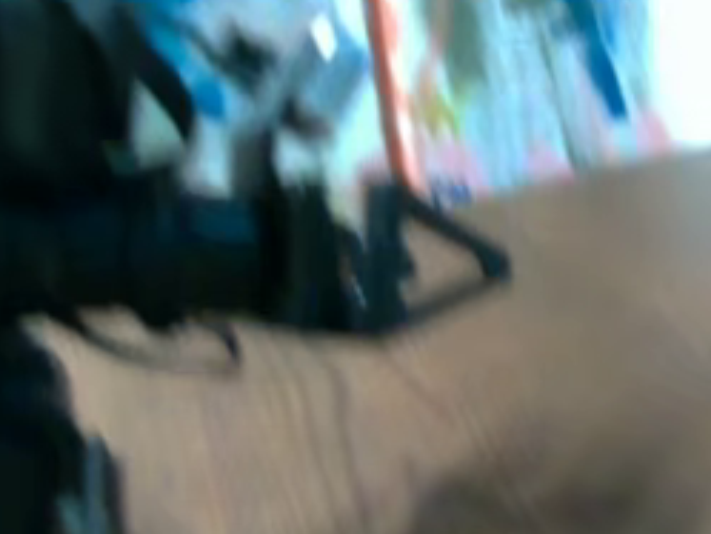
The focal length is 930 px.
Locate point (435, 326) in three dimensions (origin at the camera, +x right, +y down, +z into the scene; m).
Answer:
(0.063, 0.047, 0.718)

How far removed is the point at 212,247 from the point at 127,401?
361 mm

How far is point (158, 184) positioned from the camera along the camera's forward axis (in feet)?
1.247

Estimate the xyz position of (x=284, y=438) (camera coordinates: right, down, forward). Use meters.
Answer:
(-0.043, 0.111, 0.610)

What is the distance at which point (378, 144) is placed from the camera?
4.143 feet

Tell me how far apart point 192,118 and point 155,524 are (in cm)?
26.5

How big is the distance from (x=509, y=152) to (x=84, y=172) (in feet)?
3.225

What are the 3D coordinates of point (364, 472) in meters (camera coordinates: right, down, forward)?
(0.006, 0.122, 0.553)

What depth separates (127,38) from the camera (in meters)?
0.358

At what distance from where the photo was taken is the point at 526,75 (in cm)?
125.0

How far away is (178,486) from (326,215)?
27.4 cm

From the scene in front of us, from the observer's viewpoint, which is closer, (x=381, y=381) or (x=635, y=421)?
(x=635, y=421)

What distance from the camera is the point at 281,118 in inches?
15.82

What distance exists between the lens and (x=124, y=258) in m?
0.368

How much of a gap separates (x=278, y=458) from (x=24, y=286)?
264 mm

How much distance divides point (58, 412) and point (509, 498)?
9.31 inches

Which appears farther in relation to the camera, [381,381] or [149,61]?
[381,381]

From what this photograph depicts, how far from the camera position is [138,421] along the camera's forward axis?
67.3cm

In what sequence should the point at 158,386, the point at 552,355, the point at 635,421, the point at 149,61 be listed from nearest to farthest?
the point at 149,61
the point at 635,421
the point at 552,355
the point at 158,386

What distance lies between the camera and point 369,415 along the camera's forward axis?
61.4 cm

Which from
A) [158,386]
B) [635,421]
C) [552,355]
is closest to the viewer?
[635,421]

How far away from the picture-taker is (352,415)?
0.619 m
